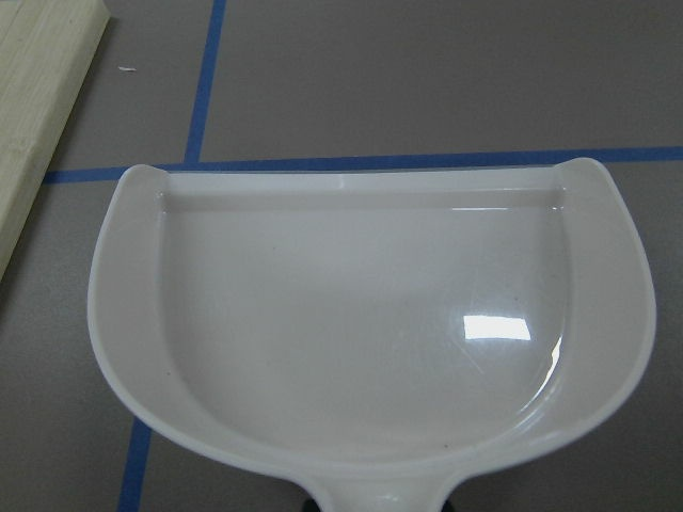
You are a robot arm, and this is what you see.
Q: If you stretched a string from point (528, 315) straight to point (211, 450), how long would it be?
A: about 6.2 inches
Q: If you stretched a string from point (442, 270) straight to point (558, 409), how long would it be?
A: about 3.3 inches
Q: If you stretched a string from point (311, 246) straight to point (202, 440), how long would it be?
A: about 4.4 inches
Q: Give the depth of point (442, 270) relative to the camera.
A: about 10.0 inches
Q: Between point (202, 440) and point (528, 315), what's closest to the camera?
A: point (202, 440)
